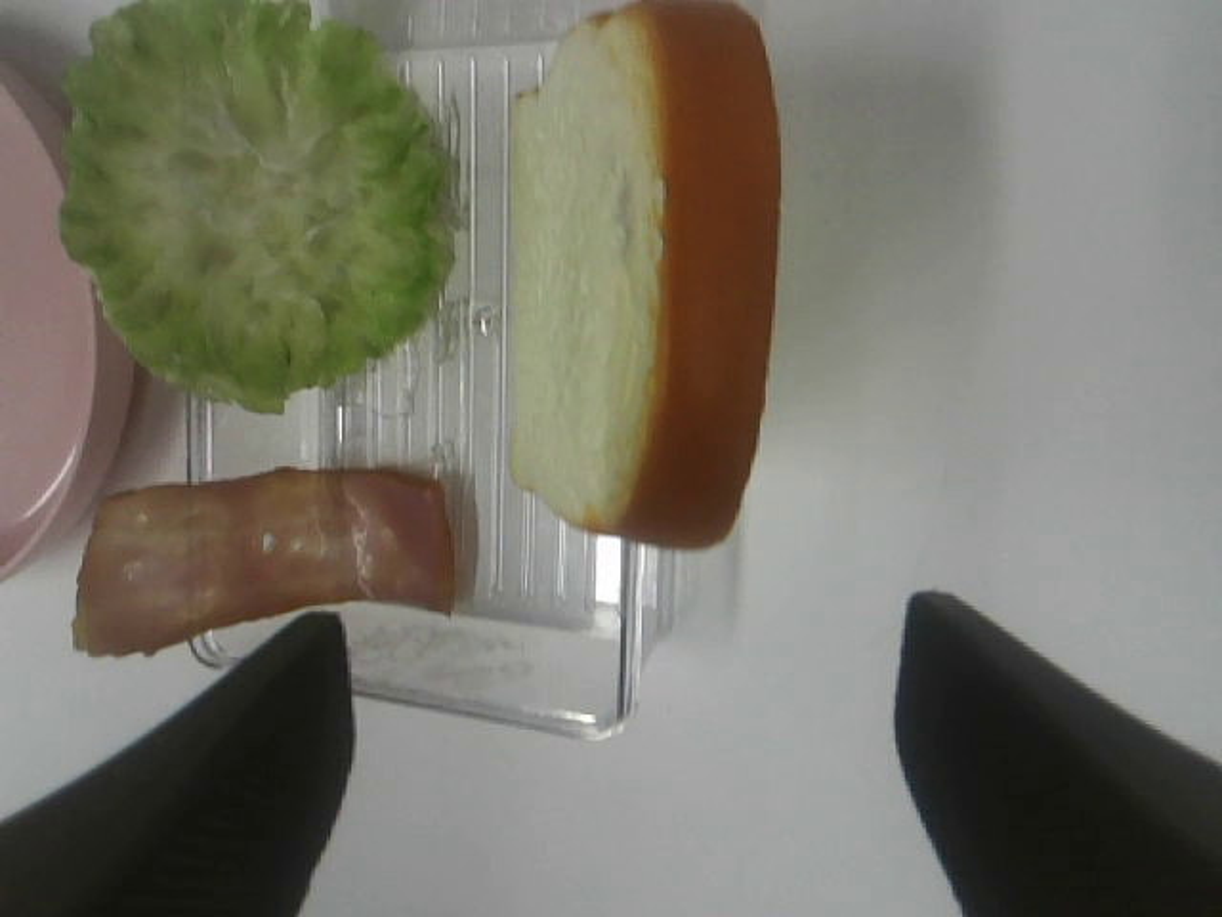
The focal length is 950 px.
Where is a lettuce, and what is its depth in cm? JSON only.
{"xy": [256, 214], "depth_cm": 27.1}
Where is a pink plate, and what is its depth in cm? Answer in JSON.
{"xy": [65, 367], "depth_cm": 34.1}
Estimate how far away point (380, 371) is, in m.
0.312
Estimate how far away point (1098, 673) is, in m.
0.251
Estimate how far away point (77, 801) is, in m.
0.076
